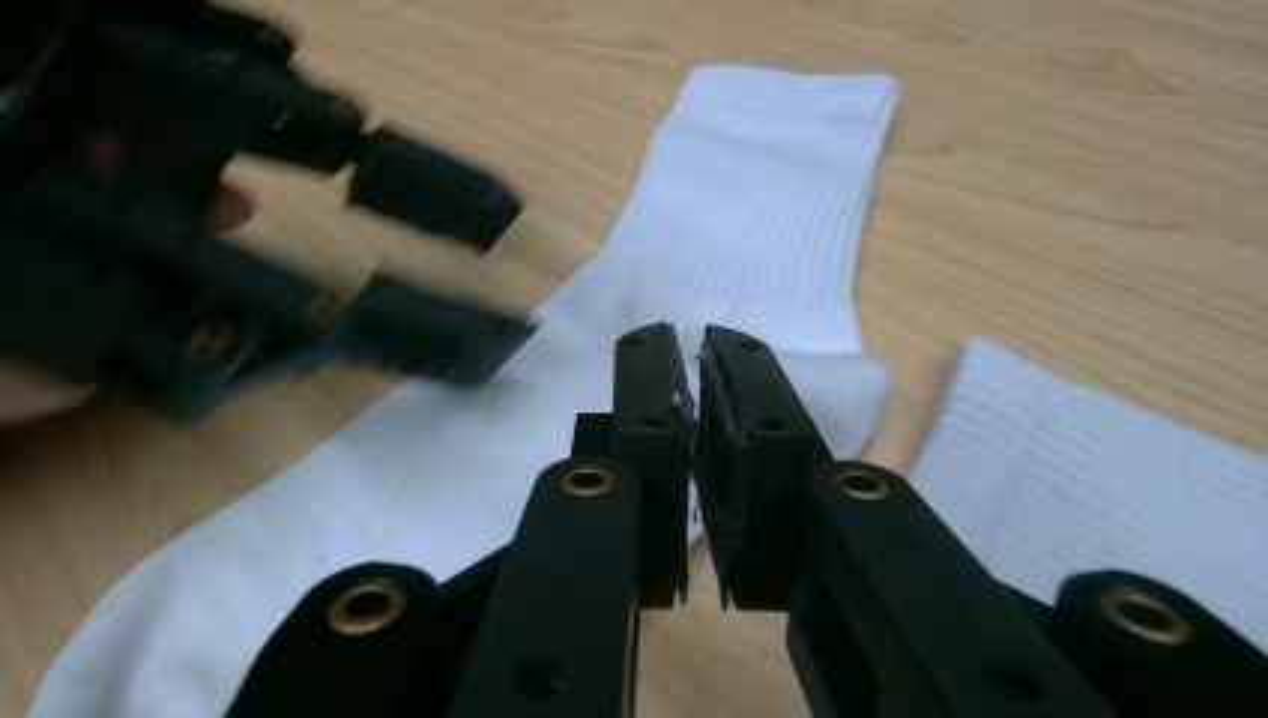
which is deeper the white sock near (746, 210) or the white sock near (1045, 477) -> the white sock near (746, 210)
